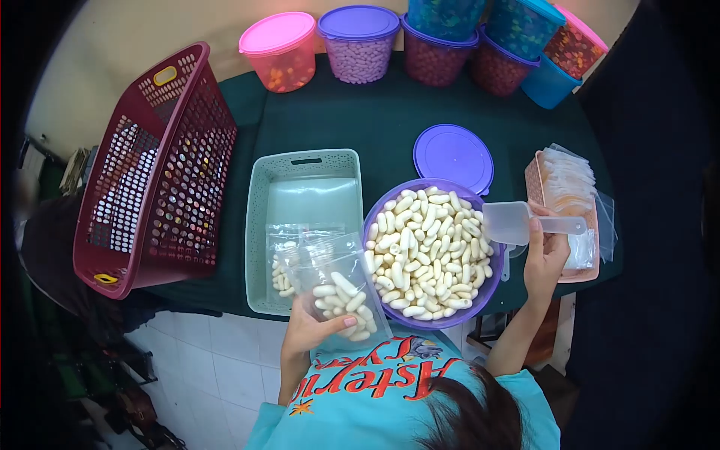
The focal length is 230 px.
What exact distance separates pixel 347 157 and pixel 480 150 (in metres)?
0.327

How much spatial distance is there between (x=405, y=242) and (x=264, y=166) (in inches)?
13.80

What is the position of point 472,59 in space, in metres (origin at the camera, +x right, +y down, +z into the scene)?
(0.301, -0.447, 0.484)

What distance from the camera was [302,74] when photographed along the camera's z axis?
57.5 centimetres

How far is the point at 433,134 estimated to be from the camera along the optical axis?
0.514m

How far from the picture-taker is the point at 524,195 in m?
0.482

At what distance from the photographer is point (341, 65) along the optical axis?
0.510 m

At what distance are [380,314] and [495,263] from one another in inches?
7.28

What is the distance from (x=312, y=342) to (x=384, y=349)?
10.0 cm

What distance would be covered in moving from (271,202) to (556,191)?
2.148 ft

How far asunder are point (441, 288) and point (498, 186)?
35.2 centimetres

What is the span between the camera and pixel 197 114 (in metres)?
0.343

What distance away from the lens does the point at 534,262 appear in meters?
0.202

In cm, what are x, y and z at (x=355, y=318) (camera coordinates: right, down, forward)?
(-1.3, 11.5, 24.7)

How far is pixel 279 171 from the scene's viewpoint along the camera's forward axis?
493 millimetres

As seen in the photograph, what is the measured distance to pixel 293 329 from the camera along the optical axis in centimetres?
25.4

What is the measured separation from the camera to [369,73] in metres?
0.535

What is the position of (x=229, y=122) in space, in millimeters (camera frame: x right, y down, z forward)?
(-372, -259, 508)
